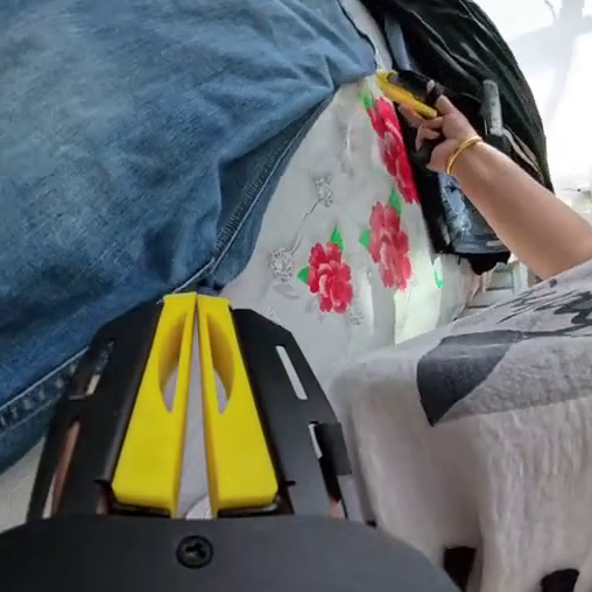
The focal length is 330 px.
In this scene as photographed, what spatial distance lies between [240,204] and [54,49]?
0.206 meters

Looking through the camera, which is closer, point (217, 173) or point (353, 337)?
point (217, 173)

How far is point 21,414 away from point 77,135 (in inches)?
7.09

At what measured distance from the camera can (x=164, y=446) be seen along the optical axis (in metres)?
0.065

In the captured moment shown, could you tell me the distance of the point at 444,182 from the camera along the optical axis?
2.266ft

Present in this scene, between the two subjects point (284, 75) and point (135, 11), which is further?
point (284, 75)

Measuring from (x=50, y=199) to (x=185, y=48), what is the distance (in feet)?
0.654

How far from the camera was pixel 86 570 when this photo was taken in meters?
0.034

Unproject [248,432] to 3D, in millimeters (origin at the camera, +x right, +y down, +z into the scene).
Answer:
(-10, 33, 74)

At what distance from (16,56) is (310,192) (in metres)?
0.322

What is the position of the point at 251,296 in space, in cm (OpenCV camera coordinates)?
(-4.0, 0.0, 29.4)

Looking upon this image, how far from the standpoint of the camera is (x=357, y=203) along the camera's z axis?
0.462m

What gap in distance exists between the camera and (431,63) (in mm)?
737

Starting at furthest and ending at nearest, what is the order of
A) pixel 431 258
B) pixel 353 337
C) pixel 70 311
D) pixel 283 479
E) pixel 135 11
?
pixel 431 258 > pixel 353 337 > pixel 135 11 > pixel 70 311 > pixel 283 479

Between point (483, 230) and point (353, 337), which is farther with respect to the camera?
point (483, 230)

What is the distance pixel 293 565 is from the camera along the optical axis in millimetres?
46

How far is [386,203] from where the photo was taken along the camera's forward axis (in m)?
0.540

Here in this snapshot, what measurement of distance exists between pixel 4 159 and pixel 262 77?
0.274m

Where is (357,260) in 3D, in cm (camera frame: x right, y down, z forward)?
(8.3, -4.7, 44.5)

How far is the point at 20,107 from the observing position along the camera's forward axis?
0.136 m

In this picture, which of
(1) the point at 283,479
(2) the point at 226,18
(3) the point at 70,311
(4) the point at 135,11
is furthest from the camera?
(2) the point at 226,18

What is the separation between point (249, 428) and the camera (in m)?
0.076

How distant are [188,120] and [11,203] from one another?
15.2cm
